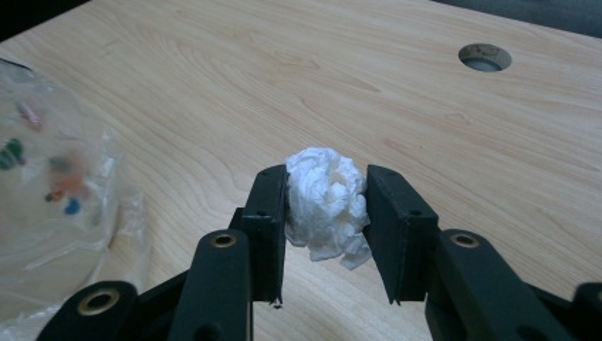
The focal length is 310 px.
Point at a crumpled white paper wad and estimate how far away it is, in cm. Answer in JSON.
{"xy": [327, 203], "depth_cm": 9.1}
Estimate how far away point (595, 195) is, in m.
0.213
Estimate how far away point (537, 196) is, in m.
0.216
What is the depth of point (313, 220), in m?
0.092
